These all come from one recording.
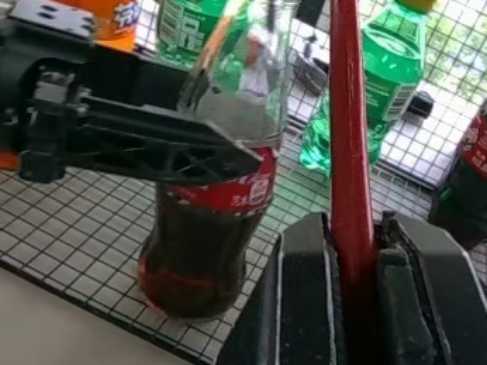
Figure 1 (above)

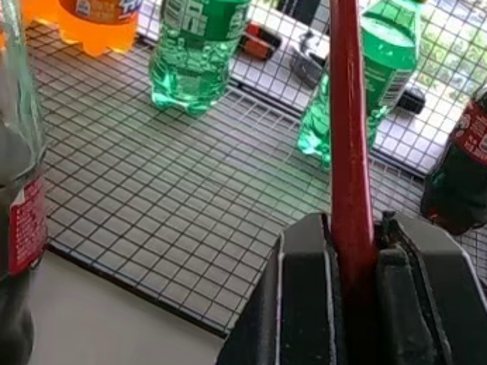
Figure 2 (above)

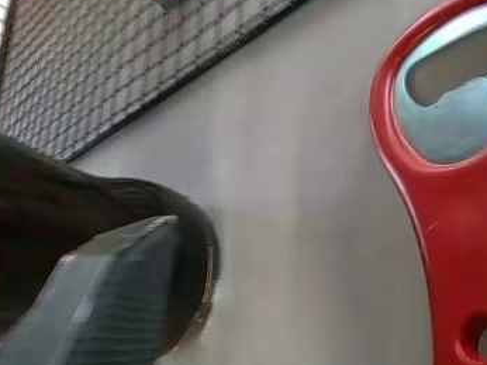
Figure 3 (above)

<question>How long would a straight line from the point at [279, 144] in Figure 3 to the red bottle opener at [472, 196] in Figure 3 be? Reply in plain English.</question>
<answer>The vector from the point at [279, 144] in Figure 3 to the red bottle opener at [472, 196] in Figure 3 has a length of 8.0 centimetres.</answer>
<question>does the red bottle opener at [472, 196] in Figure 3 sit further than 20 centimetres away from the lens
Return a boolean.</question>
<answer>false</answer>
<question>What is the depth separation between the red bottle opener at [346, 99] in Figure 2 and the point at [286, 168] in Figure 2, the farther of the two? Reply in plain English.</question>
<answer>Taking the red bottle opener at [346, 99] in Figure 2 as the reference, the point at [286, 168] in Figure 2 is farther away by 33.4 centimetres.</answer>
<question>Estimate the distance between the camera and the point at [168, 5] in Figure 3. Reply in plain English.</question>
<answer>The range from the camera to the point at [168, 5] in Figure 3 is 23.3 centimetres.</answer>
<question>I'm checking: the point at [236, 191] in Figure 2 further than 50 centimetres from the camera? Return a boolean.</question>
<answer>false</answer>
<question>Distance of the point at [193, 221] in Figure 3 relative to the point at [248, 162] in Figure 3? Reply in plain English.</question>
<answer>A string stretched from the point at [248, 162] in Figure 3 to the point at [193, 221] in Figure 3 would measure 2.5 centimetres.</answer>
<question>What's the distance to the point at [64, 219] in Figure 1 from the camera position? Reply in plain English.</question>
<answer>The distance from the camera to the point at [64, 219] in Figure 1 is 31.7 centimetres.</answer>
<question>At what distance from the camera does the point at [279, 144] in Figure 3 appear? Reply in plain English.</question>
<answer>The estimated depth of the point at [279, 144] in Figure 3 from the camera is 16.5 centimetres.</answer>
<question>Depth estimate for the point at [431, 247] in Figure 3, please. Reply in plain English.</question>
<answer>The point at [431, 247] in Figure 3 is at a depth of 9.4 centimetres.</answer>
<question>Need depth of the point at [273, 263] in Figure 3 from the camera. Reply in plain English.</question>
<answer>The point at [273, 263] in Figure 3 appears at a camera distance of 15.6 centimetres.</answer>
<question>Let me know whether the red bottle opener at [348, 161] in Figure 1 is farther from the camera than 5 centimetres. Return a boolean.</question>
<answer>true</answer>
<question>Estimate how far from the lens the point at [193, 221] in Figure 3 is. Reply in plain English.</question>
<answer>The camera is separated from the point at [193, 221] in Figure 3 by 16.9 centimetres.</answer>
